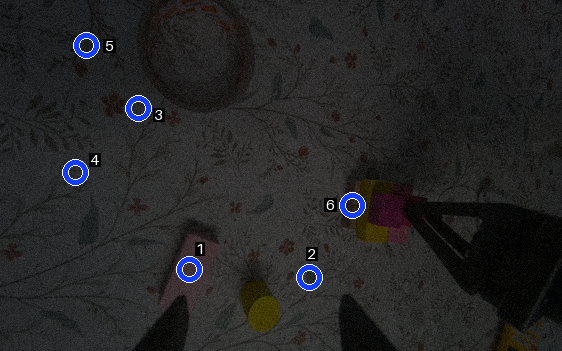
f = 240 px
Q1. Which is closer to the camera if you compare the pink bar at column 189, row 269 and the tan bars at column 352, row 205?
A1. The pink bar

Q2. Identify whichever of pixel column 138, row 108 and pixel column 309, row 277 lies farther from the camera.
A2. Pixel column 309, row 277

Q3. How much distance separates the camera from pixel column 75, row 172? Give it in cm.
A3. About 17.4 centimeters

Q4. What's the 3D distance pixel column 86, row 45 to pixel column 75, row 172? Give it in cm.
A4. About 9.2 centimeters

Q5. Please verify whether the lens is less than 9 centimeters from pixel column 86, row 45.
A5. No

